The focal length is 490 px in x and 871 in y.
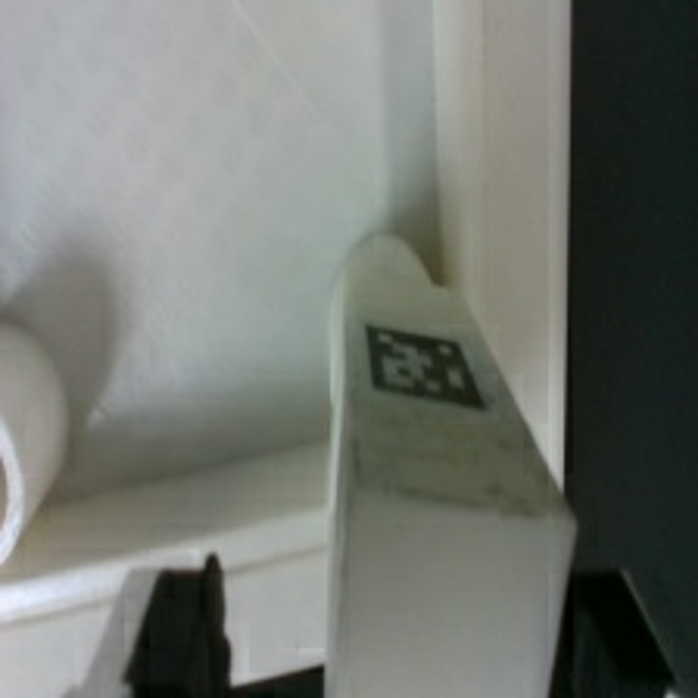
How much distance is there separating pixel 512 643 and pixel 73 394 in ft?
0.444

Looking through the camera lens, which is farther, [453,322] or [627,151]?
[627,151]

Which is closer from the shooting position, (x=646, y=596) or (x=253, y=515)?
(x=646, y=596)

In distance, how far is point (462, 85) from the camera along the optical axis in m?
0.116

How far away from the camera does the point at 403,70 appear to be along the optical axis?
0.139m

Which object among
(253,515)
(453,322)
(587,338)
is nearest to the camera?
(453,322)

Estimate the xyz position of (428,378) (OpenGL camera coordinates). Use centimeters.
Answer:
(1.4, -0.4, -9.2)

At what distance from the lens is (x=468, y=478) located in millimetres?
70

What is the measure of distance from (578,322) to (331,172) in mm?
83

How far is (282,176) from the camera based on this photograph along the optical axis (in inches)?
5.59

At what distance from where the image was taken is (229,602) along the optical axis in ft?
0.452

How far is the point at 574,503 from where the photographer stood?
0.170 metres

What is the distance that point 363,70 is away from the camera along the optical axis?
5.44 inches

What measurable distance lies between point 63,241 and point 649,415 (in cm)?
18.6

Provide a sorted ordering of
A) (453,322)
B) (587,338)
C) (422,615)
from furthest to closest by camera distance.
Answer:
(587,338) → (453,322) → (422,615)

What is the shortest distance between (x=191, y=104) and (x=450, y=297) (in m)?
0.077

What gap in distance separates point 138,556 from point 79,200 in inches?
2.31

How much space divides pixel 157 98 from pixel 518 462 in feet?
0.364

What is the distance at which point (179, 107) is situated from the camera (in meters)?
0.137

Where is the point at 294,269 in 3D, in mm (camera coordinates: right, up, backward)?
(-18, 13, -147)

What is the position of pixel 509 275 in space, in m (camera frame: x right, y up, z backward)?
(0.039, 0.010, -0.125)

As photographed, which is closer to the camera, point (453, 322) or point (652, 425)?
point (453, 322)

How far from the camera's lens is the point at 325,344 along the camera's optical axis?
0.153 m
